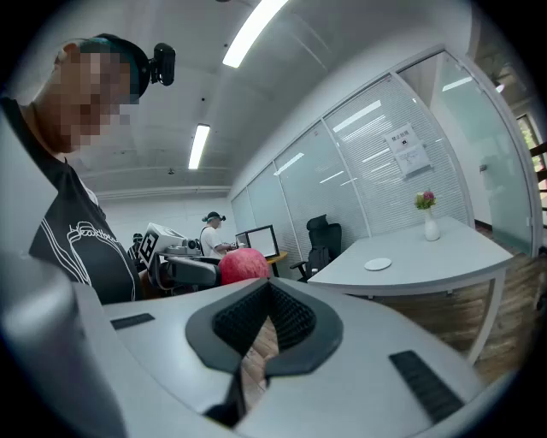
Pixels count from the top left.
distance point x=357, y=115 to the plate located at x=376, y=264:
166 centimetres
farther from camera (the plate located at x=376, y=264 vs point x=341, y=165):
point x=341, y=165
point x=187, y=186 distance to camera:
310 centimetres
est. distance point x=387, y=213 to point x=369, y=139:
84 centimetres
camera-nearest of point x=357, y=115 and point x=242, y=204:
point x=357, y=115
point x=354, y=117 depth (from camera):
119 centimetres
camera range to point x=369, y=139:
113 centimetres
